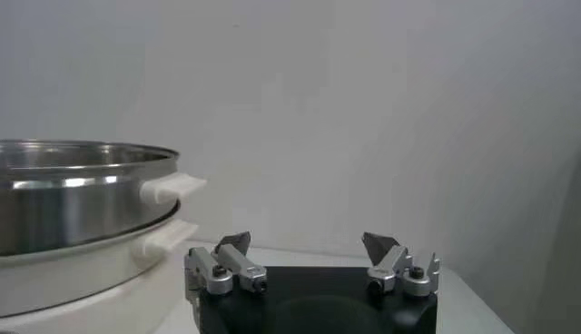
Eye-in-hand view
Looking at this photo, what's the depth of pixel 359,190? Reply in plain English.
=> The camera is separated from pixel 359,190 by 62.4 centimeters.
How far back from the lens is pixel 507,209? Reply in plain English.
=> The distance between the lens and pixel 507,209 is 61.0 centimeters.
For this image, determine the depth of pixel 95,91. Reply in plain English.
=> The camera sees pixel 95,91 at a depth of 65.2 centimeters.
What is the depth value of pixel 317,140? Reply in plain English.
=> Looking through the camera, pixel 317,140 is about 61.5 centimeters away.
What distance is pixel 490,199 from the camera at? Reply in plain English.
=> The z-distance from the camera to pixel 490,199 is 61.0 centimeters.
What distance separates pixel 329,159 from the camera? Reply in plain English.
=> From where the picture was taken, pixel 329,159 is about 61.9 centimeters away.
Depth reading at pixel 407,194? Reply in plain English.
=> The camera is separated from pixel 407,194 by 62.0 centimeters.
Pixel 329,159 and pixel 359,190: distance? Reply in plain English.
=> The direct distance between pixel 329,159 and pixel 359,190 works out to 8.8 centimeters.
